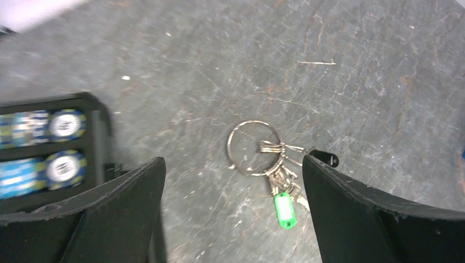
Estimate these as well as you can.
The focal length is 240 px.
farther of the white label near (x=63, y=167) and the green key: the green key
the white label near (x=63, y=167) span across: 3.1 cm
Euclidean the green key near (x=283, y=202)–the white label near (x=63, y=167): 26.8 cm
